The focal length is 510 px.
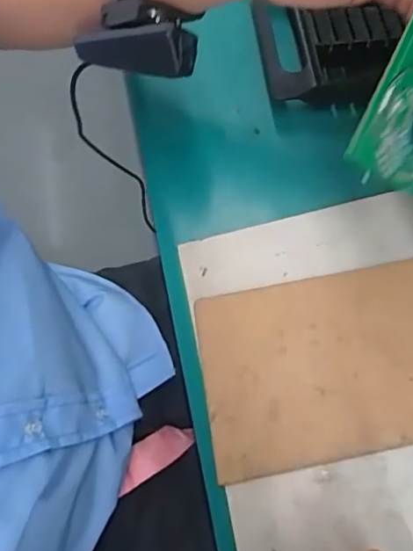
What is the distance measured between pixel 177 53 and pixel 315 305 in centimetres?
18.7

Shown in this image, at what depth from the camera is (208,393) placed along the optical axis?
0.347 m

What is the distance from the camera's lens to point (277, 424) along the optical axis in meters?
0.337

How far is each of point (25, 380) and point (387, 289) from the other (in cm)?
24.8

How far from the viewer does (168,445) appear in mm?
538

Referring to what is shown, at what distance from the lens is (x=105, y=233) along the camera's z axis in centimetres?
74.8

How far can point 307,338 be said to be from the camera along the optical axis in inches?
13.66

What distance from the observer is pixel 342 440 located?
329 mm

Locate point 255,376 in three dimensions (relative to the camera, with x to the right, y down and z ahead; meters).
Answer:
(0.033, 0.062, 0.345)

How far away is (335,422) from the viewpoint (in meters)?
0.332

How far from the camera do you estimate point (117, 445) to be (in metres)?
0.455

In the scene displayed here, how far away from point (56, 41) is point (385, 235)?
0.274 metres

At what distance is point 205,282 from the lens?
36.8 centimetres

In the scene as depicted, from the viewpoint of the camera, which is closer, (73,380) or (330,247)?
(330,247)

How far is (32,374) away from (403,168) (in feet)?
0.901

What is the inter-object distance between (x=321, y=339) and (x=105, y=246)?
0.468 metres

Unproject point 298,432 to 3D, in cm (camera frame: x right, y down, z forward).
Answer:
(5.8, 9.3, 33.4)

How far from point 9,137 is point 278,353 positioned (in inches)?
19.76

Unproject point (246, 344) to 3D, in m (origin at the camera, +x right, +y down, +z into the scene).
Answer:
(0.028, 0.042, 0.351)
